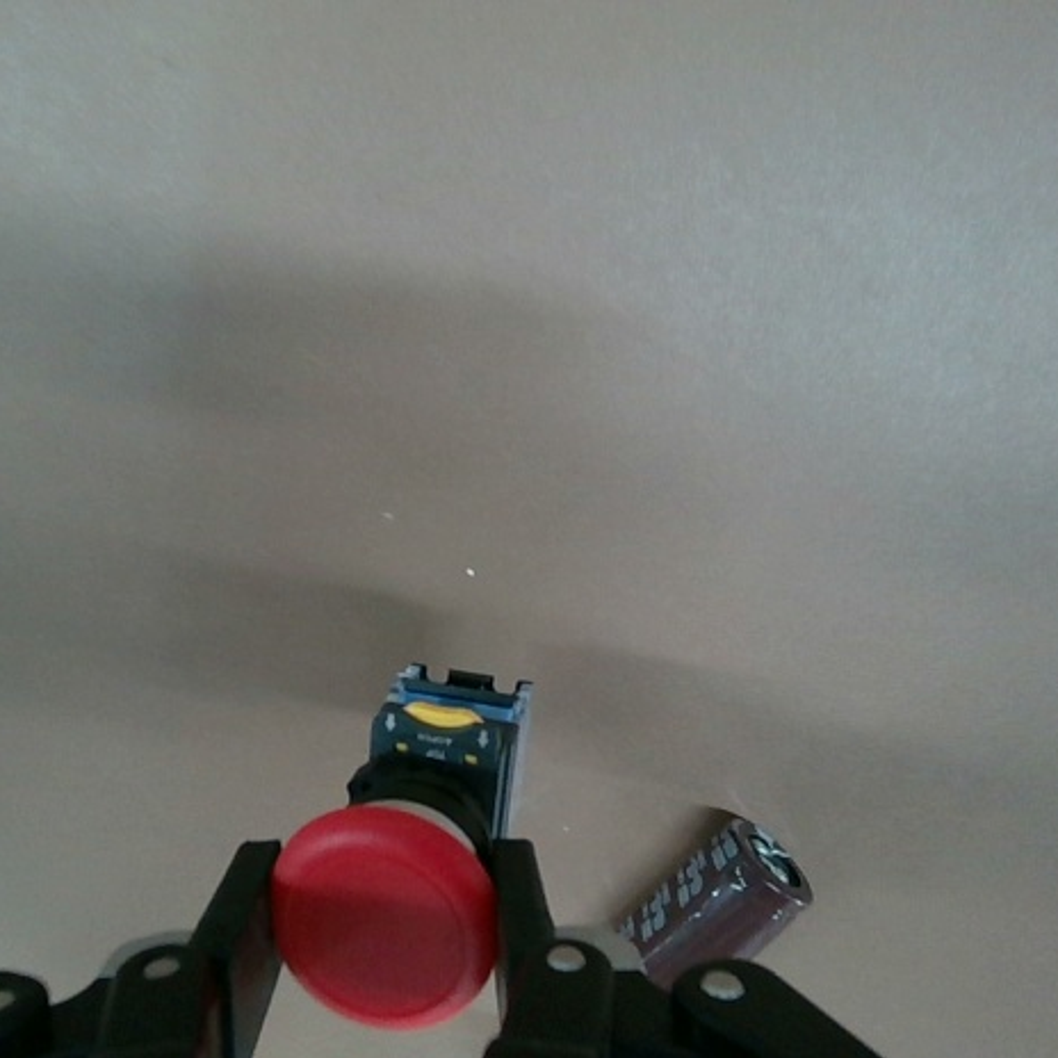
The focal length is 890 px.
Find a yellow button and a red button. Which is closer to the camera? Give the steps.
Yellow button: at (438, 717), depth: about 17.4 cm
Red button: at (381, 899), depth: about 13.7 cm
Comparison: 13.7 < 17.4
Closer: red button
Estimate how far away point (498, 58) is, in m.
0.211
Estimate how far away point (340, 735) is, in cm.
27.0
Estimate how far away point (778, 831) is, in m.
0.261
